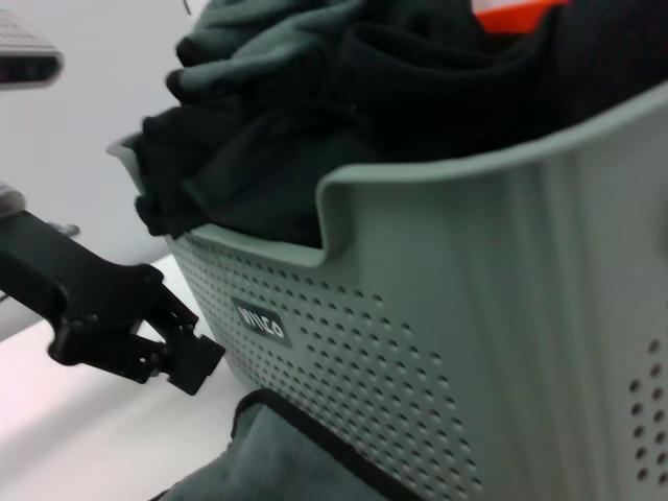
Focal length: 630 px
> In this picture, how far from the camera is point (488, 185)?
17.4 cm
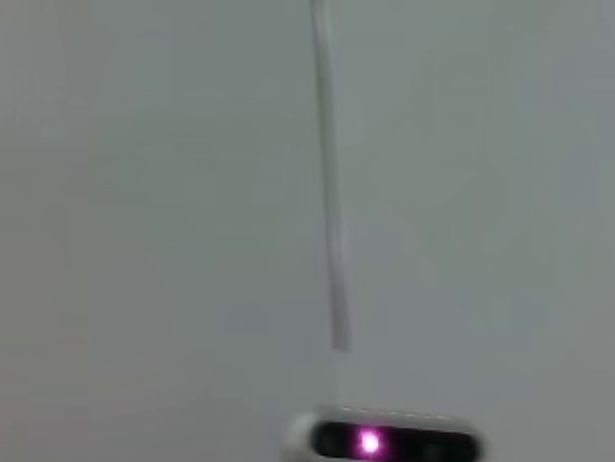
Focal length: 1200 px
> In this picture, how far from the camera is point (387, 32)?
90.0 cm
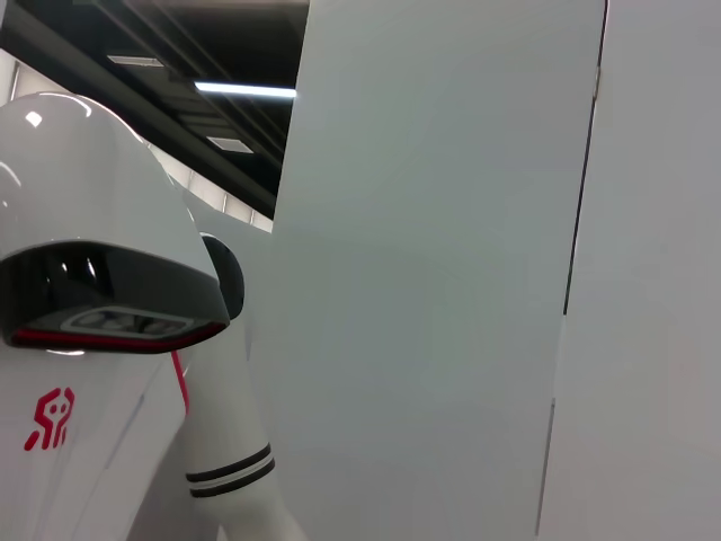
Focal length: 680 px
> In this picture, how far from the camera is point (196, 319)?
33.9 cm
